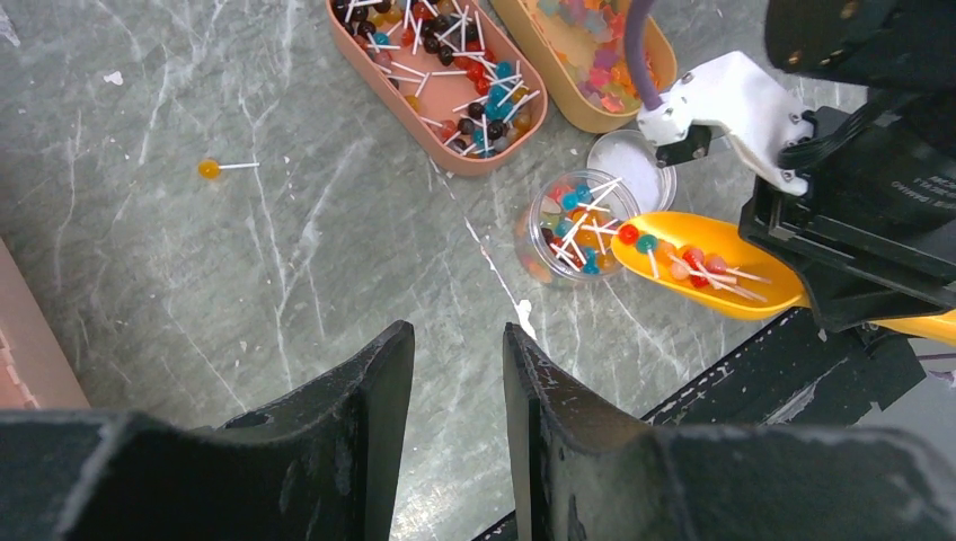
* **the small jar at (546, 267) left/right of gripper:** right
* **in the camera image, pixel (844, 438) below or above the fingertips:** below
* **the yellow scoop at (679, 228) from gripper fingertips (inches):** 9
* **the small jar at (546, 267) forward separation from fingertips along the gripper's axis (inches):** 6
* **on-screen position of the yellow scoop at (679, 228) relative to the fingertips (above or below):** above
